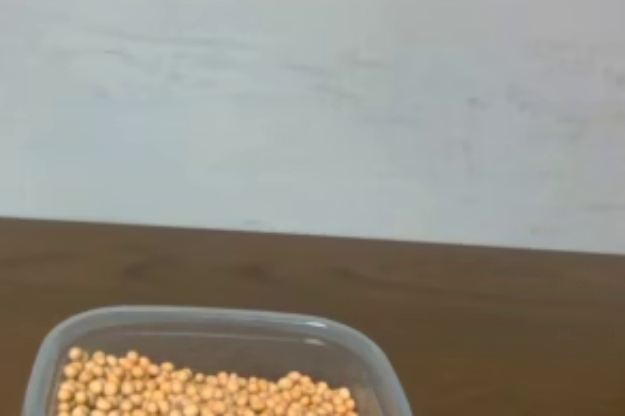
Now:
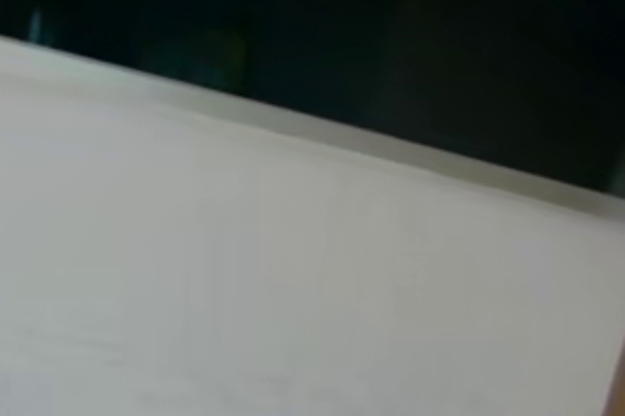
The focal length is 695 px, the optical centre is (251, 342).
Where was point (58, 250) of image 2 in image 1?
out of view
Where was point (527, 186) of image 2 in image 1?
out of view
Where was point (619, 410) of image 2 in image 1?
out of view
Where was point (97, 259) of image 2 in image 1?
out of view
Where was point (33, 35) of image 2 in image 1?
out of view
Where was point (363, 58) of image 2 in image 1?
out of view
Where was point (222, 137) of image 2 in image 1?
out of view
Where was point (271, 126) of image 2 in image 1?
out of view
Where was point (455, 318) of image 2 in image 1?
out of view
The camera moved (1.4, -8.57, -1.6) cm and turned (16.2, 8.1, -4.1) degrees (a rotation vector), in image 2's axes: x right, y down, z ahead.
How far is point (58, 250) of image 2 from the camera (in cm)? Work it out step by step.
Same point in image 1: out of view, so can't triangulate
Estimated depth ≈ 55.6 cm
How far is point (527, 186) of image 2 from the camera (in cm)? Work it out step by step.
Same point in image 1: out of view, so can't triangulate
Estimated depth ≈ 62.8 cm
